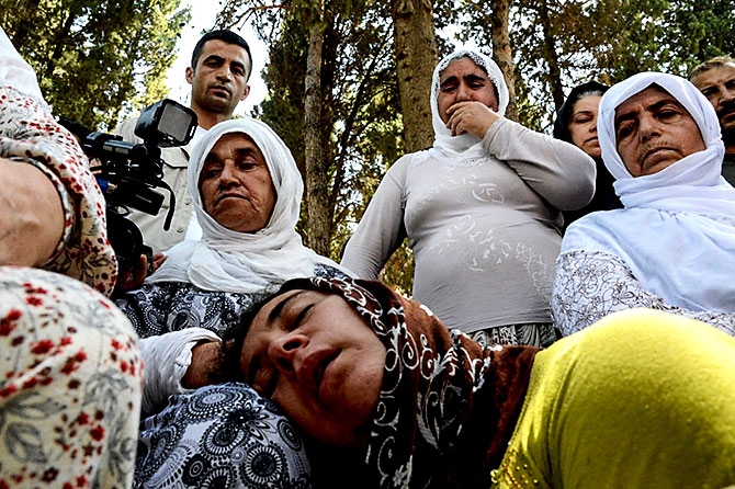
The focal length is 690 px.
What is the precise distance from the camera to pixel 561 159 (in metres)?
2.59

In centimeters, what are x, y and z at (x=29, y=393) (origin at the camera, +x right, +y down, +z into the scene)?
(-30, 13, 62)

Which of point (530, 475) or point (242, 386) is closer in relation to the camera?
point (530, 475)

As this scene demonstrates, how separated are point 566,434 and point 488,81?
91.1 inches

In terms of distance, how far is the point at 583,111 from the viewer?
3496 mm

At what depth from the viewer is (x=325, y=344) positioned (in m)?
1.31

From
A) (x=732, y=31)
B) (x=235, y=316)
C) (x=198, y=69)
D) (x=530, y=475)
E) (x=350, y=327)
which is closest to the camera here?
(x=530, y=475)

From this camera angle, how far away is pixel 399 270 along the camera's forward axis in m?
9.98

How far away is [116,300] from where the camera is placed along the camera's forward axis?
7.30ft

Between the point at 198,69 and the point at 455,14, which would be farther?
the point at 455,14

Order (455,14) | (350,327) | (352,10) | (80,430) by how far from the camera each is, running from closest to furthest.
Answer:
(80,430) → (350,327) → (352,10) → (455,14)

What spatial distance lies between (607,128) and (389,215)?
0.91 metres

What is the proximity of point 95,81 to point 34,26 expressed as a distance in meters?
1.36

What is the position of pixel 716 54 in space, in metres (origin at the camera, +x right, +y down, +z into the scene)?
(7.54, -4.11, 14.89)

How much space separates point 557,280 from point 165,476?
142 cm

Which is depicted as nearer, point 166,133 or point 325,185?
point 166,133

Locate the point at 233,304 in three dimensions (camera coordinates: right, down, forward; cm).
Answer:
(-44, 19, 224)

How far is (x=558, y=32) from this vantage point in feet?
30.4

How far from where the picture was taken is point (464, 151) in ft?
9.16

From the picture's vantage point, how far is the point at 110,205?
2131mm

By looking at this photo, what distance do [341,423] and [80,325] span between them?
27.8 inches

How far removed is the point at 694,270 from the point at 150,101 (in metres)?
14.8

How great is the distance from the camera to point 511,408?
47.1 inches
